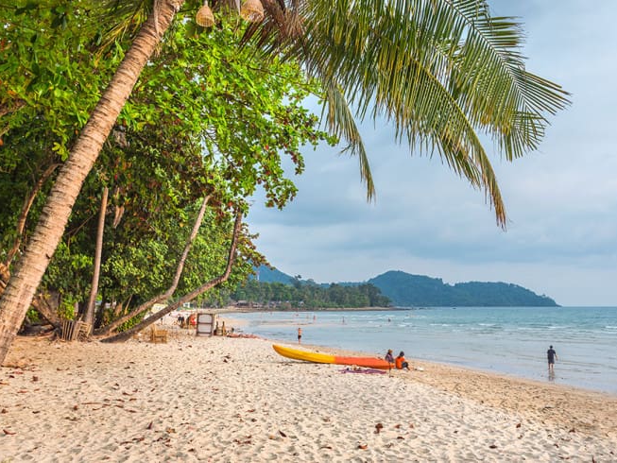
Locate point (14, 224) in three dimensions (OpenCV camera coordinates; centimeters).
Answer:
(-679, -17, 1299)

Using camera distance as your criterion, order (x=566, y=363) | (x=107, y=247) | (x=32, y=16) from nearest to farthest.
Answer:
(x=32, y=16), (x=107, y=247), (x=566, y=363)

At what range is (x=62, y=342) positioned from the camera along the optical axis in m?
15.1

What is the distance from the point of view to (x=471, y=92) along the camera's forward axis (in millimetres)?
5104

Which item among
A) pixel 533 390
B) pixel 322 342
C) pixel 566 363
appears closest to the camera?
pixel 533 390

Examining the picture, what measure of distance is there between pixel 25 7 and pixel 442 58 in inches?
150

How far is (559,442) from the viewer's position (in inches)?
265

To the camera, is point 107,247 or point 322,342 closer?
point 107,247

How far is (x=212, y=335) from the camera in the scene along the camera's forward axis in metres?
26.8

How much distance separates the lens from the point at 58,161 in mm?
11628

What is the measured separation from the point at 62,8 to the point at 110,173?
22.5 feet

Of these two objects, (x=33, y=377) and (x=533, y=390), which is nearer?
(x=33, y=377)

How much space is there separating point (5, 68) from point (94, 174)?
7616mm

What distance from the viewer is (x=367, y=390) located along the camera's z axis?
10.1 m

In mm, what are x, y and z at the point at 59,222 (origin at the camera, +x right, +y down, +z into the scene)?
(-1855, -68, 4149)

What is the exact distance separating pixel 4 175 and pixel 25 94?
8.36 metres

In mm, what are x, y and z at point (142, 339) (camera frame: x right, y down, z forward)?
(-6261, 4126, 20731)

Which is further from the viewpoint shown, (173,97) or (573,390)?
(573,390)

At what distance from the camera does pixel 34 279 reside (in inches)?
158

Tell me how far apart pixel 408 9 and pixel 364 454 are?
15.1ft

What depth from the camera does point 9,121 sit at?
24.6ft

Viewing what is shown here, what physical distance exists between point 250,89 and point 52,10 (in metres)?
3.74

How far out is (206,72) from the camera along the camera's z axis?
8067mm
